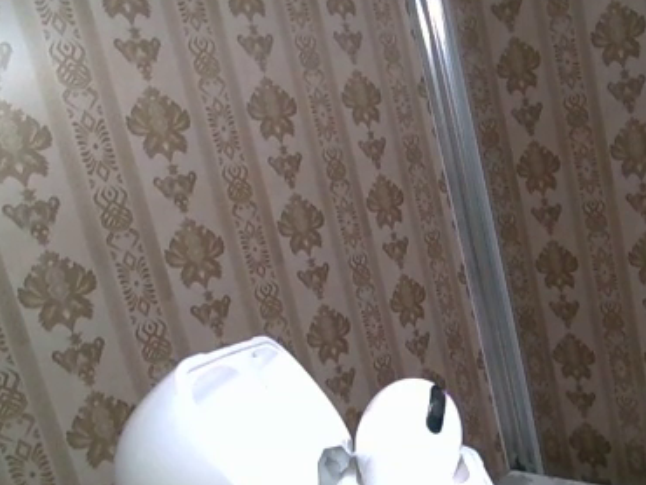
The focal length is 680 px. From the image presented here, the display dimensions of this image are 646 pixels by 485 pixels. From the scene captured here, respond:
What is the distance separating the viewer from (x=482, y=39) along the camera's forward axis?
3.030 ft

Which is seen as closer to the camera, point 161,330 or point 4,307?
point 4,307

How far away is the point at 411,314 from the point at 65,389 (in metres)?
0.449

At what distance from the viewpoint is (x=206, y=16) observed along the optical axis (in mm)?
775

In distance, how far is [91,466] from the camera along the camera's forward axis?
648mm

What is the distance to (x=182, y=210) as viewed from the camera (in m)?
0.735

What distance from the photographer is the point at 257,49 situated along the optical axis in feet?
2.662

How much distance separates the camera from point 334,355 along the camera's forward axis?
0.833 meters

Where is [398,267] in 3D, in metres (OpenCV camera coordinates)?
(0.103, 0.035, 0.911)

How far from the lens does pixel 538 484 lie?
898 millimetres

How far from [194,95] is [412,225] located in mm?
338

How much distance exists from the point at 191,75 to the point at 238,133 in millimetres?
76

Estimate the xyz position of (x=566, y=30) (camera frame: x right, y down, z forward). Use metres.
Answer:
(0.299, -0.259, 0.828)

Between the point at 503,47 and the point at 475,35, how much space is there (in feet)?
0.162

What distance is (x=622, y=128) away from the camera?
2.612 ft

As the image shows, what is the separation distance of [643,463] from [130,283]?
2.289 ft

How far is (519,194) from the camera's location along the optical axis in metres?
0.931

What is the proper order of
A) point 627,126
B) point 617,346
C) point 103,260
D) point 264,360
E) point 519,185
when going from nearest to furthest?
point 264,360
point 103,260
point 627,126
point 617,346
point 519,185

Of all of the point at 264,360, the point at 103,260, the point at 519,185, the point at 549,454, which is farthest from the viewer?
the point at 549,454

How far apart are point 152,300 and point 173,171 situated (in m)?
0.135

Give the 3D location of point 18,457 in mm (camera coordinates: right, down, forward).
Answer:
(-266, 190, 614)

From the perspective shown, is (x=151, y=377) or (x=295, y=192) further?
(x=295, y=192)
